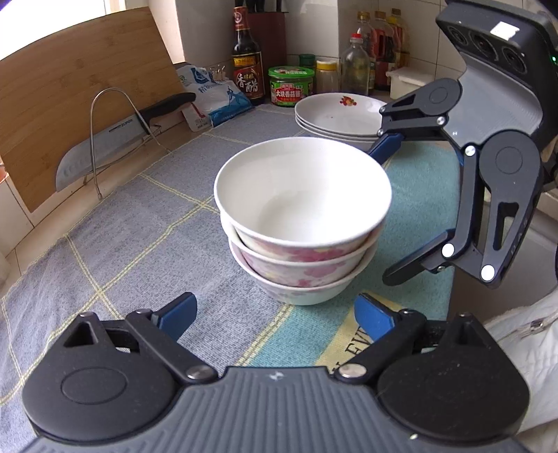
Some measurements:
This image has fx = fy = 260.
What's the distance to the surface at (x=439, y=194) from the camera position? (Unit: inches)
Looks like 11.0 inches.
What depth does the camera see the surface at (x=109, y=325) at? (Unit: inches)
Maybe 3.2 inches.
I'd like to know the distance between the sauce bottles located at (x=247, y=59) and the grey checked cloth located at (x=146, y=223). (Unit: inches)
Around 16.2 inches, point to point.
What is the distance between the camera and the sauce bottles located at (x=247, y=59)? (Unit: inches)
Close to 18.1 inches.
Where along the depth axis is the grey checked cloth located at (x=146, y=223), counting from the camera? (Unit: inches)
I'd estimate 10.9 inches.
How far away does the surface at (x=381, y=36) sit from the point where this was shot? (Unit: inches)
Maybe 20.6 inches.
